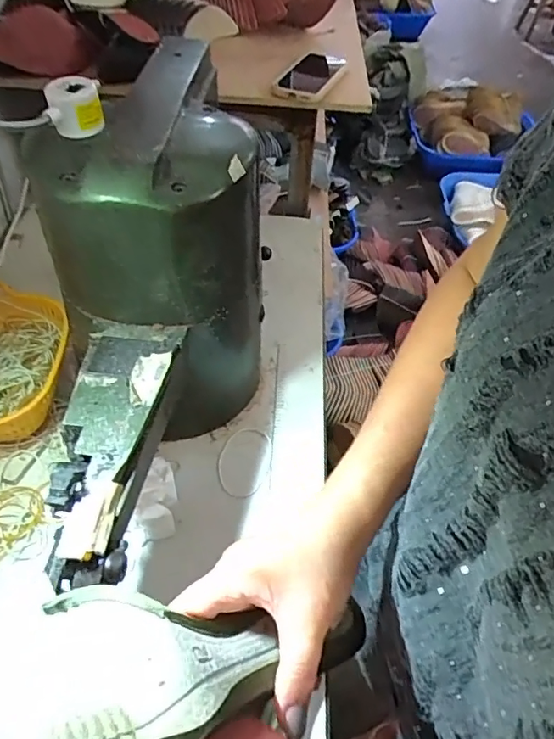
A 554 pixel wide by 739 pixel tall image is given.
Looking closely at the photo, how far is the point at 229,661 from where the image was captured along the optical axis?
26.3cm

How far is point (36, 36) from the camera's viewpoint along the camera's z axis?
78.4 centimetres

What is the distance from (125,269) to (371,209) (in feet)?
6.176

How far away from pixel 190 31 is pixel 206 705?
0.966 m

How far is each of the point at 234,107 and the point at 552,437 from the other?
774 millimetres

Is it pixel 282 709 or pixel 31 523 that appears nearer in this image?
pixel 282 709

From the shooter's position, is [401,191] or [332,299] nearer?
[332,299]

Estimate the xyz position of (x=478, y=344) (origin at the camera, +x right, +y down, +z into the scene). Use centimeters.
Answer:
(8.4, -1.1, 21.3)

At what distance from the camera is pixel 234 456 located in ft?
1.999

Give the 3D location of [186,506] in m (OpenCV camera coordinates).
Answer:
(-0.100, 0.150, 0.561)

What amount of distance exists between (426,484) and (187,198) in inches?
11.14

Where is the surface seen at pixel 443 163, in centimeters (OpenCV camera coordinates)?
(77.8, -96.5, 239.6)

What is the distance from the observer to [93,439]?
0.403 meters

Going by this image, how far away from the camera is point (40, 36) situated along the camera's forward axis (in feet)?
2.564

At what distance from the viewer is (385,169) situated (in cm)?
238.4

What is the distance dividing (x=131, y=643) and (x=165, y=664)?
0.019 metres

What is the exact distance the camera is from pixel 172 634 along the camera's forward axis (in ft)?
0.823

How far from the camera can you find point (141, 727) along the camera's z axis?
0.214 meters

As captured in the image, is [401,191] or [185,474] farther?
[401,191]

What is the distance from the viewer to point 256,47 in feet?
2.957

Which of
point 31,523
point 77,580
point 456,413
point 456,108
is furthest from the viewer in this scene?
point 456,108

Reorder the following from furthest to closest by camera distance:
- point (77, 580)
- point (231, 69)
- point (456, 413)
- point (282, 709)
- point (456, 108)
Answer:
point (456, 108) → point (231, 69) → point (77, 580) → point (282, 709) → point (456, 413)

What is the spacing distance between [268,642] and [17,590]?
323 mm
